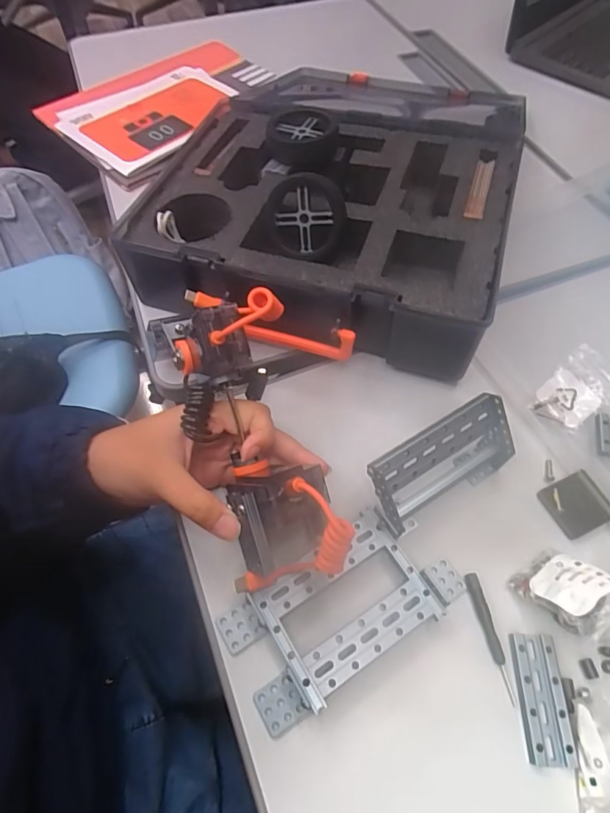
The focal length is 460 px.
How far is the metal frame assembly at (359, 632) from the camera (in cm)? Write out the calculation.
Edges: (255, 706), (452, 566)
Real span across the line of sight: about 15.0 cm
Span in pixels = sqrt((452 - 255)^2 + (706 - 566)^2) = 242 px
Depth = focal length * real span / span in pixels = 460 * 15.0 / 242 = 28.5 cm
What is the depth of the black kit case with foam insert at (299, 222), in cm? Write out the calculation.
Edges: (120, 216), (501, 279)
Real span across the line of sight: about 36.4 cm
Span in pixels = sqrt((501 - 120)^2 + (279 - 216)^2) = 386 px
Depth = focal length * real span / span in pixels = 460 * 36.4 / 386 = 43.4 cm
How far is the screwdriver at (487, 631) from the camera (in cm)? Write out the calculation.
Edges: (467, 574), (516, 707)
Real span across the line of sight: about 8.6 cm
Span in pixels = sqrt((516 - 467)^2 + (707 - 574)^2) = 142 px
Depth = focal length * real span / span in pixels = 460 * 8.6 / 142 = 27.9 cm
